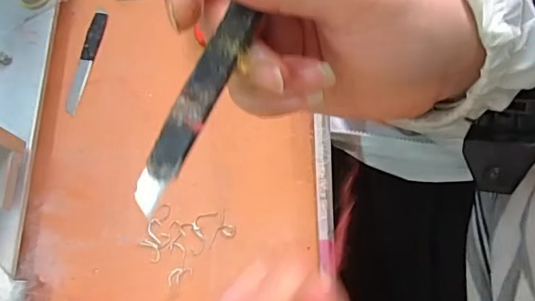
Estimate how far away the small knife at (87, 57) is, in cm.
33.4
